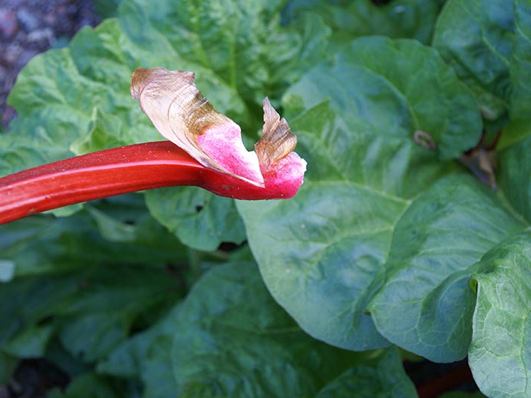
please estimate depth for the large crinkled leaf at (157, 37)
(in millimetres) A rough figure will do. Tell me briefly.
Its depth is about 727 mm.
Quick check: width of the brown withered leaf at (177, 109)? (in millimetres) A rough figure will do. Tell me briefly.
About 27 mm across.
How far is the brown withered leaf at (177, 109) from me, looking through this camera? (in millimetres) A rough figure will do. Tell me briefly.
Maybe 517 mm.
